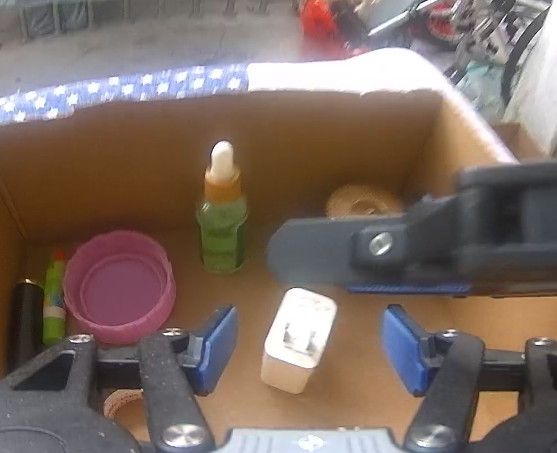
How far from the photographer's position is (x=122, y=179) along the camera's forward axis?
0.253m

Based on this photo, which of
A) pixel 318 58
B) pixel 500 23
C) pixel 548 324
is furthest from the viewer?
pixel 318 58

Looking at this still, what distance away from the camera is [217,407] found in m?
0.219

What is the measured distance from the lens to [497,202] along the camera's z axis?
6.4 centimetres

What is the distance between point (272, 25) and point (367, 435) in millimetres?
1735

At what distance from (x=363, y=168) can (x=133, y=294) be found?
177 mm

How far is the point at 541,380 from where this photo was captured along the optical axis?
0.071 m

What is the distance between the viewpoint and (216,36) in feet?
4.828

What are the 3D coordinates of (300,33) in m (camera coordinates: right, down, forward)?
(0.078, -0.768, 1.542)

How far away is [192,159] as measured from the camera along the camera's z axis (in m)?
0.257

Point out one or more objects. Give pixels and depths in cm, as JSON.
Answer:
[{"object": "green marker", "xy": [53, 304], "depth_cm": 22.6}, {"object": "white charger plug", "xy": [300, 341], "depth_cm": 19.5}, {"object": "green dropper bottle", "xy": [222, 219], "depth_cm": 24.1}, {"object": "black tube", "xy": [25, 327], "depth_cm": 21.1}, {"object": "tape roll", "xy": [120, 403], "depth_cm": 20.4}, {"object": "pink lid", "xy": [118, 286], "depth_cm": 24.5}]

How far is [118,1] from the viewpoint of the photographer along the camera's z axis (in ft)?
4.704

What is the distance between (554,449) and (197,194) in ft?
0.836

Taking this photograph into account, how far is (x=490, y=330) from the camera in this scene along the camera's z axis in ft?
0.752

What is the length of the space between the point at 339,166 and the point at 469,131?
3.63 inches

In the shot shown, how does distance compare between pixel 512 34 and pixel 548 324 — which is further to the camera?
pixel 512 34

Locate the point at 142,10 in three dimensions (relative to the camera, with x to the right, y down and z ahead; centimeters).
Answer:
(-57.6, -88.2, 150.0)

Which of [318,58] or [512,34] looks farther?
[318,58]
